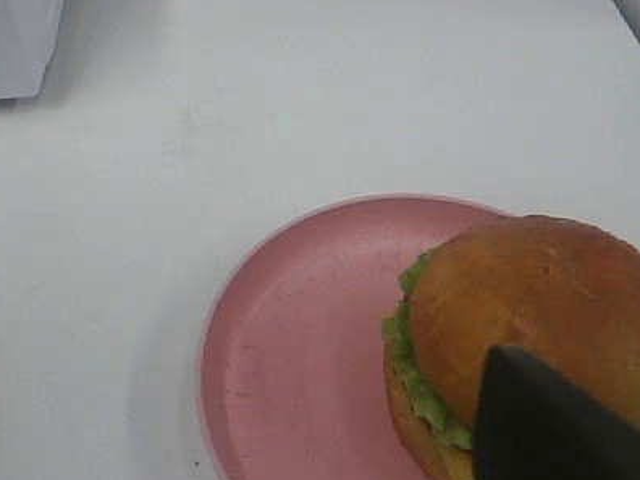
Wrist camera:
Forward distance along the tool axis, fingertips to the round pink plate located at (296, 380)?
1) 5.0 cm
2) 21.2 cm
3) 10.3 cm
2
Lateral shift needed to align the end effector with the round pink plate located at (296, 380)?
1) right: 3.1 cm
2) left: 3.1 cm
1
